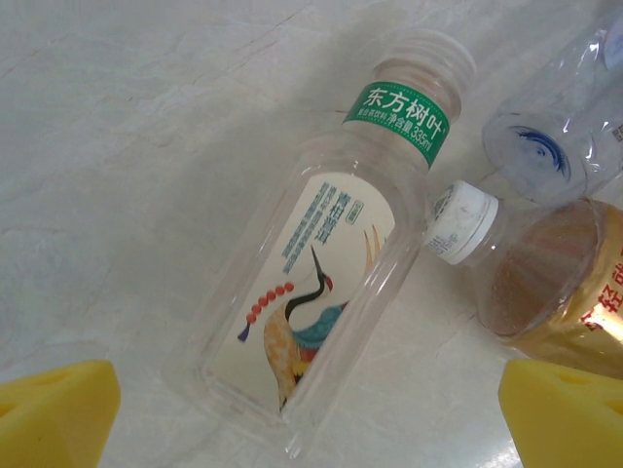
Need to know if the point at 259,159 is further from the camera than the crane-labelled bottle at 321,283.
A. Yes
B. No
A. Yes
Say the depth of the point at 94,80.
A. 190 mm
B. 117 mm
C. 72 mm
A. 190 mm
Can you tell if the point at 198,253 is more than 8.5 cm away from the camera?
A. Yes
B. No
A. Yes
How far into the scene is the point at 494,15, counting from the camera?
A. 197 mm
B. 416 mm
A. 197 mm
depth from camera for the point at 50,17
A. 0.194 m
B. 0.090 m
A. 0.194 m
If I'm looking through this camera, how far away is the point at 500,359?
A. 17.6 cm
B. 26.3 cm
A. 17.6 cm
